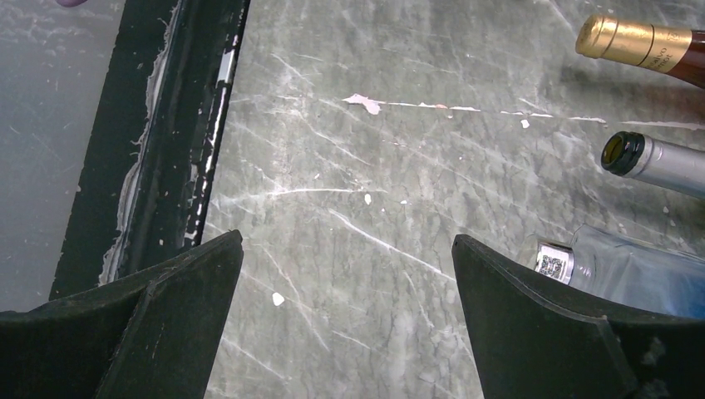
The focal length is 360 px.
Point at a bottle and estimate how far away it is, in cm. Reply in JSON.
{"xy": [664, 164], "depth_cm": 21.9}
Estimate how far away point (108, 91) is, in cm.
32.8
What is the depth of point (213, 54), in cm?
33.1
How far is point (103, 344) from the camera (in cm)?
7.2
